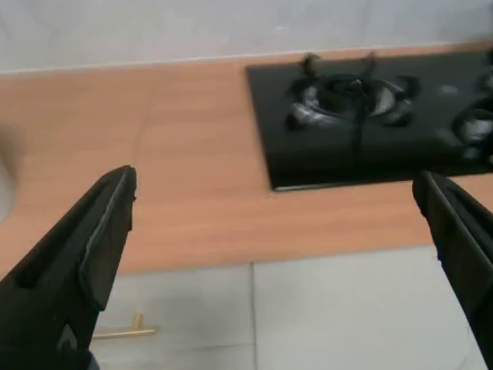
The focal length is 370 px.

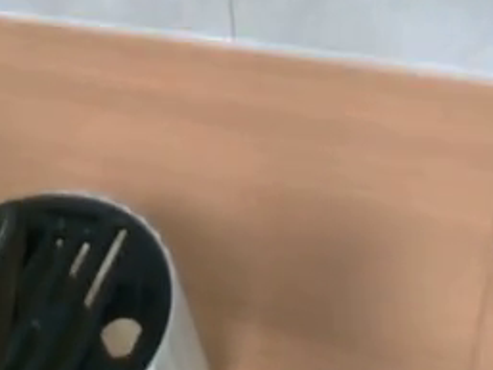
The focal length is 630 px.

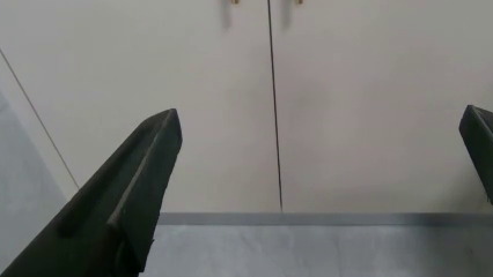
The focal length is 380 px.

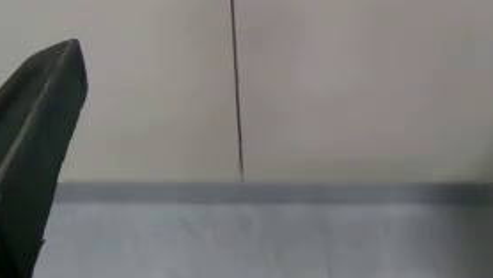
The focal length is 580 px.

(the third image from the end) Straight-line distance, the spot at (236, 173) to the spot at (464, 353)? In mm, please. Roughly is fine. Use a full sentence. A straight line from the spot at (236, 173) to the spot at (464, 353) would be 290 millimeters long.
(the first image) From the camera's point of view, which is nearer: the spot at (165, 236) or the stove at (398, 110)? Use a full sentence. In the comparison between the spot at (165, 236) and the stove at (398, 110), the closer to the camera is the spot at (165, 236).
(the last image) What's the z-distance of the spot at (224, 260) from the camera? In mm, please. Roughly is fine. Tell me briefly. The spot at (224, 260) sits 916 millimeters from the camera.
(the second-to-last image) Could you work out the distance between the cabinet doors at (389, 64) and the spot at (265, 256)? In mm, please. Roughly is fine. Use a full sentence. The Euclidean distance from the cabinet doors at (389, 64) to the spot at (265, 256) measures 544 millimeters.
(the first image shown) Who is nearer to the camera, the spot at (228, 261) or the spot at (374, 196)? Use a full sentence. Out of the spot at (228, 261) and the spot at (374, 196), closest to the camera is the spot at (228, 261).
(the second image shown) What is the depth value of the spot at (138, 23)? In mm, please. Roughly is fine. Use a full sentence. The range from the camera to the spot at (138, 23) is 812 millimeters.
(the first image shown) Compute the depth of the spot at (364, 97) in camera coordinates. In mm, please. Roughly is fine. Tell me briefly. The spot at (364, 97) is at a depth of 659 millimeters.
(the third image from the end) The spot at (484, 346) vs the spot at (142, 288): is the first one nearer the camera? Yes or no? no
